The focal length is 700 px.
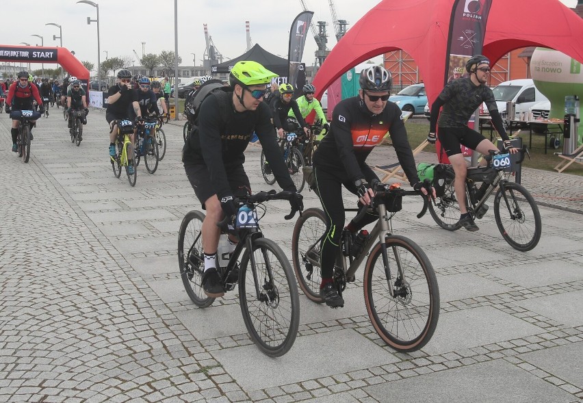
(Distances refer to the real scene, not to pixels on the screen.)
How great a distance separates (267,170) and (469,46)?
4.24 m

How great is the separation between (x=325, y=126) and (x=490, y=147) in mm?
5643

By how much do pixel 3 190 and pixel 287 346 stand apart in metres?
8.83

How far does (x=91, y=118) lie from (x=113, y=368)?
3391cm

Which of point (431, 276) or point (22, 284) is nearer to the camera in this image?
point (431, 276)

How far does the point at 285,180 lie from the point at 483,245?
3.82m

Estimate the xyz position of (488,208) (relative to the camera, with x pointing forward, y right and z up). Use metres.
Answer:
(8.98, 2.53, -0.09)

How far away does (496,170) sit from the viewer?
770 cm

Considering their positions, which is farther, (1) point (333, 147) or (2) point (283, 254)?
(1) point (333, 147)

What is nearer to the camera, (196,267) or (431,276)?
(431,276)

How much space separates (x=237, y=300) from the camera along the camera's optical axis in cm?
582

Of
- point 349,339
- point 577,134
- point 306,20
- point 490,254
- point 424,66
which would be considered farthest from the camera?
point 306,20

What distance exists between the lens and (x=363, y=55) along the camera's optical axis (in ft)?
50.0

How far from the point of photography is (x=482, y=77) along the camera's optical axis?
7.91m

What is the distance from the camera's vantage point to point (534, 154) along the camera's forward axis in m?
17.6

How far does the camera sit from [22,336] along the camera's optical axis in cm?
492

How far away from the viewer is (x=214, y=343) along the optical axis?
15.8 ft

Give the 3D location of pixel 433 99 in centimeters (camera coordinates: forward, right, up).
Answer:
(1357, 275, 198)

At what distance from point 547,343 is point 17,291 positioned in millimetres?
4289

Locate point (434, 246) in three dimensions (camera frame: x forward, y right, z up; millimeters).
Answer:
(7758, 1589, -501)

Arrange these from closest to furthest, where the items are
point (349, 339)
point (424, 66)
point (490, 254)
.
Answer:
point (349, 339)
point (490, 254)
point (424, 66)

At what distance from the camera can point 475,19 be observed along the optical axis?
1241 cm

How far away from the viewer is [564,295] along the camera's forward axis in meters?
5.90
